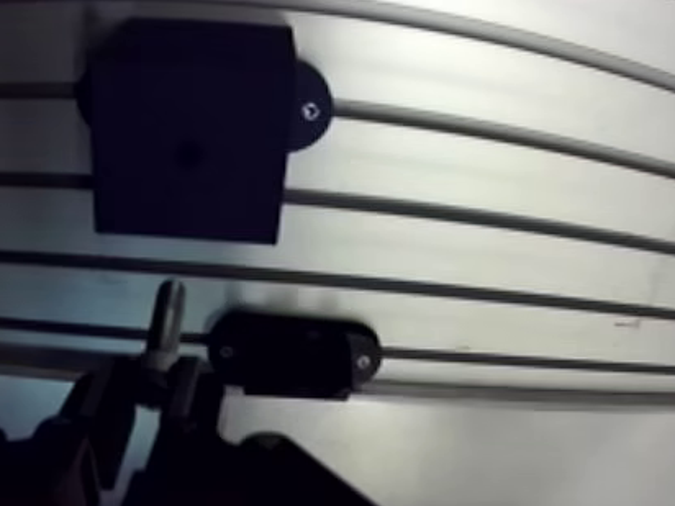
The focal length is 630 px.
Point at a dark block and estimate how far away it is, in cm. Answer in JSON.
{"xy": [185, 90], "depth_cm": 21.2}
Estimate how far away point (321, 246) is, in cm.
33.4
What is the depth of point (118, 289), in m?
0.35
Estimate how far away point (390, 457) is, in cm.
43.2
